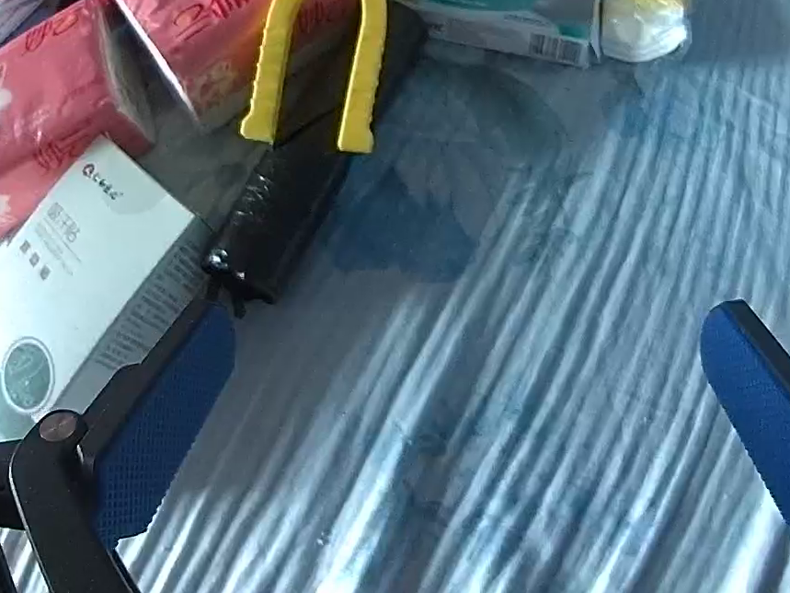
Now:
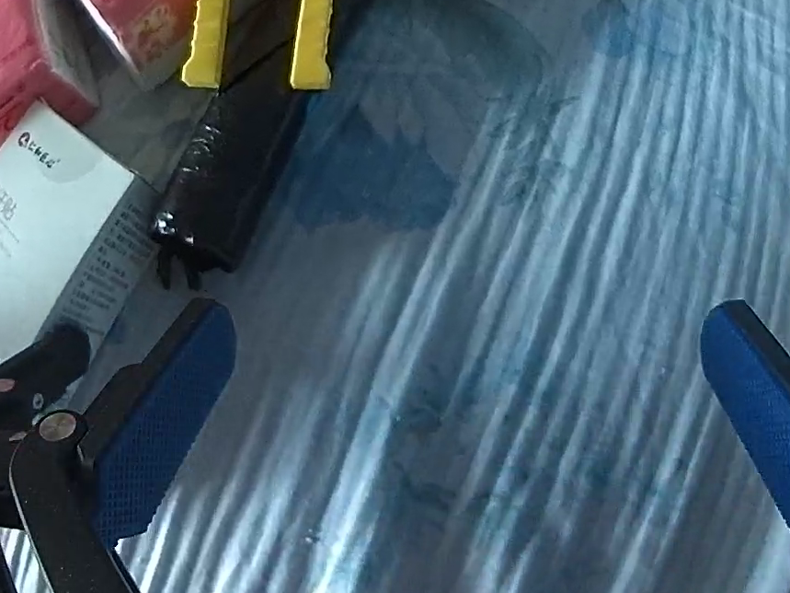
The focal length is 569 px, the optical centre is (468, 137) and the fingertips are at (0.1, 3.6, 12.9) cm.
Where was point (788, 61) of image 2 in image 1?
[788, 145]
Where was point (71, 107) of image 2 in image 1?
[131, 142]
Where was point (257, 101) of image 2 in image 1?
[307, 158]
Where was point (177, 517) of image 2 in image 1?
[202, 515]
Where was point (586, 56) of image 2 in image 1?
[601, 134]
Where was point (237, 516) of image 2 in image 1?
[258, 516]
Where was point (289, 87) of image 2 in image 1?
[336, 149]
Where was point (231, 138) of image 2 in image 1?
[283, 190]
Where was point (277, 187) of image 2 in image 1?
[318, 233]
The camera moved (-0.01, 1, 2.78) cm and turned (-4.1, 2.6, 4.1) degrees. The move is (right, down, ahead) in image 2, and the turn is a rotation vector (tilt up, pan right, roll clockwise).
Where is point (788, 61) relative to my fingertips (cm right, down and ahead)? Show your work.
Match in image 1: (788, 145)
Lens distortion: large, but it mostly cancels out here
Corrected for the turn = (788, 145) rotated by (4.1, -2.6, -4.1) degrees = (754, 83)
Parallax in x = 754 - 788 = -34 px
Pixels from centre = 754 - 468 = 286 px
Depth = (focal length * move right - pixels from centre * move ahead) / parallax = (569 * (-0.01) - 286 * 2.78) / (-34) = (-5.69 - 795.08) / (-34) = -800.77 / (-34) = 23.6 cm
Right of the camera ≈ 15.1 cm
Down from the camera ≈ -3.6 cm
Offset = (right, down, depth) - fingertips = (15.1, -3.6, 23.6) - (0.1, 3.6, 12.9) = (15.0, -7.2, 10.7) cm
Is that point where the fingertips would close? no
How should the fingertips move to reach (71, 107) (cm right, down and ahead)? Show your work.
Match in image 1: (131, 142)
Lens distortion: too large to triangulate
Depth by eye ≈ 19.5 cm
Right of the camera ≈ -16.6 cm
Down from the camera ≈ -1.3 cm
Offset = (right, down, depth) - fingertips = (-16.6, -1.3, 19.5) - (0.1, 3.6, 12.9) = (-16.7, -4.9, 6.6) cm
Is that point where the fingertips would close? no
